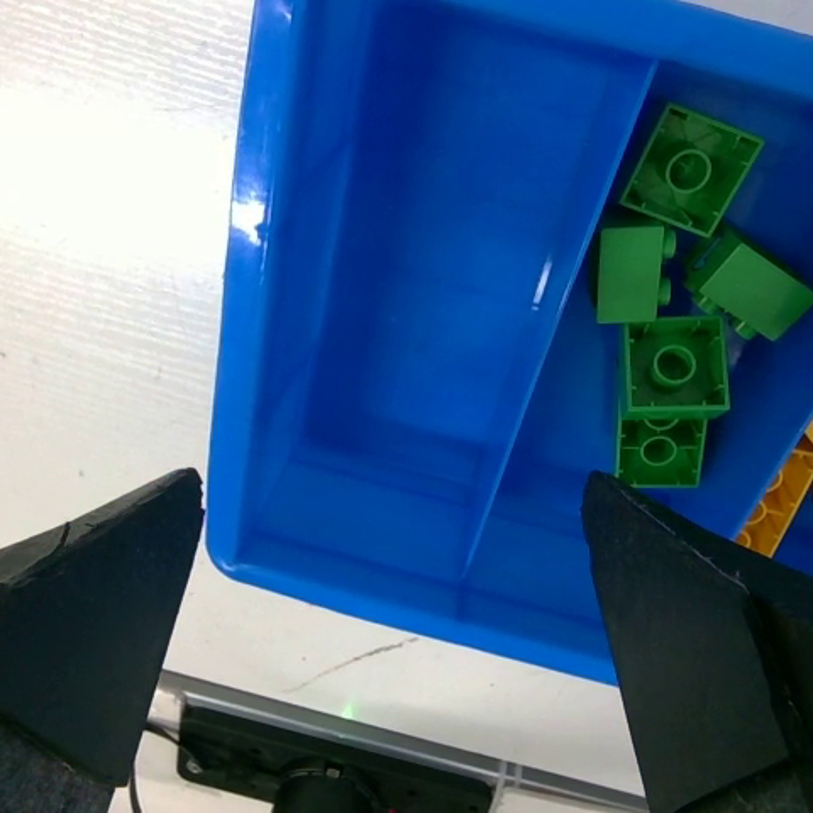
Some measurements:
Q1. Placing a thin print of this photo face down on a lightbox and looking down through the paper, which side would the green lego brick at (695,165) appear on: left or right?
a. right
b. left
A1. b

Q2. After flipping this image so left swaps with right, is the green lego brick at (695,165) on the left or right?
a. left
b. right
A2. a

